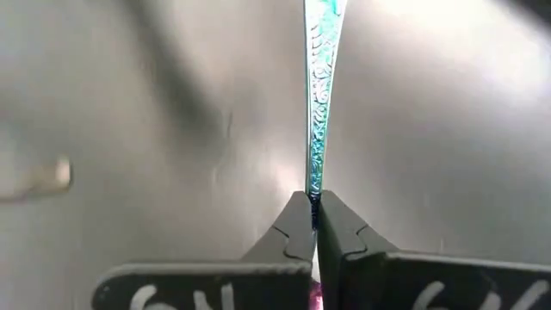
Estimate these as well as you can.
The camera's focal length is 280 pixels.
The distance from the camera to the point at (317,209) is 9.5 centimetres.
Measured in 3D, the distance from the point at (39,182) to the point at (83,291) is 8.7 centimetres.
Measured from the camera, the point at (83,291) is 16.7 centimetres away.
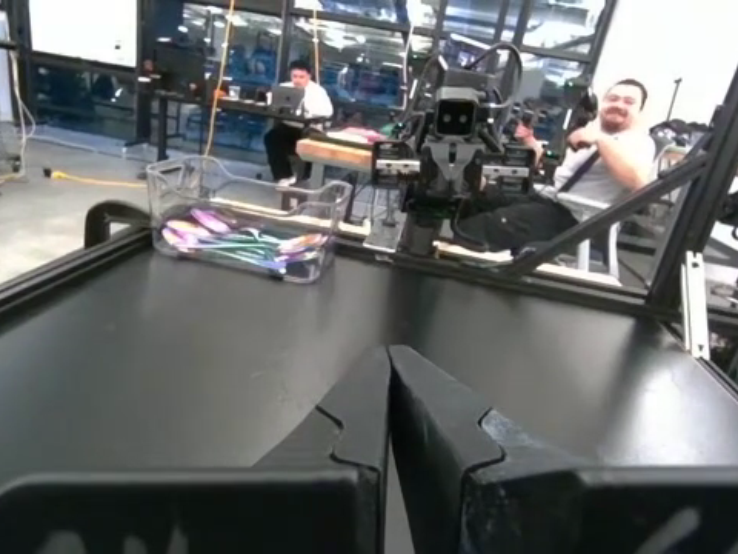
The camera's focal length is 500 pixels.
The distance from the camera to the point at (246,86) is 357.4 centimetres.
Measured in 3D, the distance from the point at (435,122) to the point at (246,86) is 338.4 centimetres.
Measured from the camera, the point at (377,317) is 56.9 centimetres away.
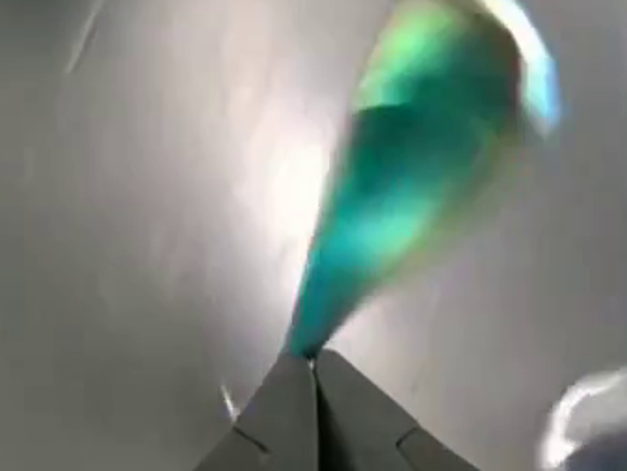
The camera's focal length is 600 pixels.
The distance from the camera to the point at (296,187) is 22.4 centimetres.
Measured in 3D, the distance from the point at (302,397) to the point at (253,430) is 1.3 centimetres.
Measured from the camera, the point at (553,298) is 23.1 centimetres away.
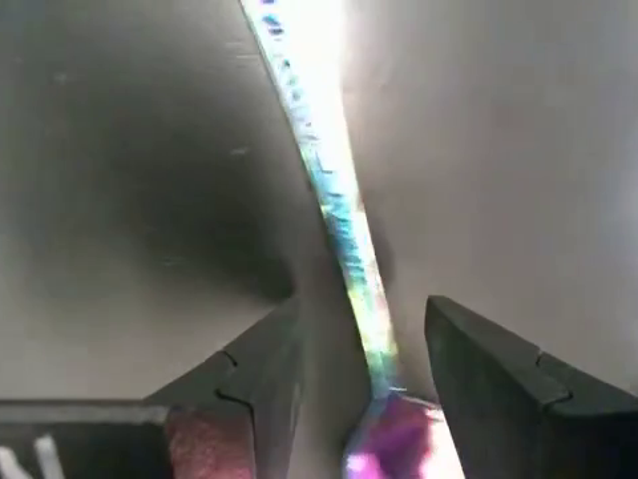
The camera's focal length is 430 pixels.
The distance from the camera to the point at (182,57) is 9.2 centimetres.
Measured in 3D, the distance from the point at (247,152) to the point at (554,151) is 8.5 centimetres.
Measured from the camera, the point at (254,184) is 10.4 centimetres away.
